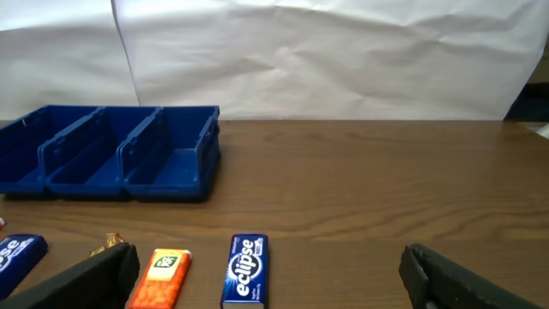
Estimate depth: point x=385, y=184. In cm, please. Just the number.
41.7

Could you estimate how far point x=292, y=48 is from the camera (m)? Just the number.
0.537

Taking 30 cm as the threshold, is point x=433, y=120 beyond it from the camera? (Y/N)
Y.

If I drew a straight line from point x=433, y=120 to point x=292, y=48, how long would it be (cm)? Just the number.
35.3

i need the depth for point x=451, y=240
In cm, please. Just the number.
32.2

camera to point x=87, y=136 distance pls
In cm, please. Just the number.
42.2

